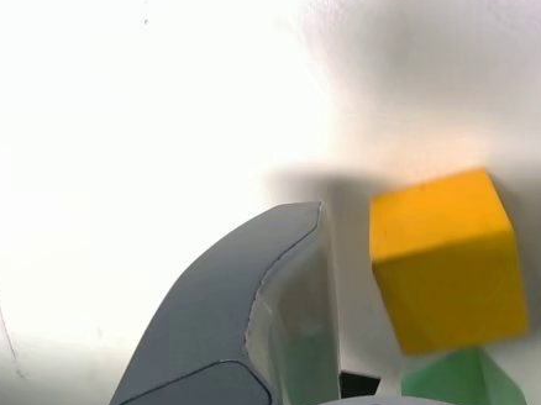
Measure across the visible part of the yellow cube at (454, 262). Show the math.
True span ≈ 3.8 cm
Endpoints: (377, 283), (517, 246)
Apparent span = √((517 − 377)² + (283 − 246)²) = 145 px
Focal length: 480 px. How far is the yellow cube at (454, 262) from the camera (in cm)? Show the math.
Depth = focal length × true span / apparent span = 480 × 3.8 / 145 = 12.6 cm
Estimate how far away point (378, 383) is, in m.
0.222
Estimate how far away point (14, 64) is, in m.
0.154
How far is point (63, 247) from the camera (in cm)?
19.4
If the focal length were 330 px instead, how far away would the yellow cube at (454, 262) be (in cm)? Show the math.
Depth = focal length × true span / apparent span = 330 × 3.8 / 145 = 8.6 cm
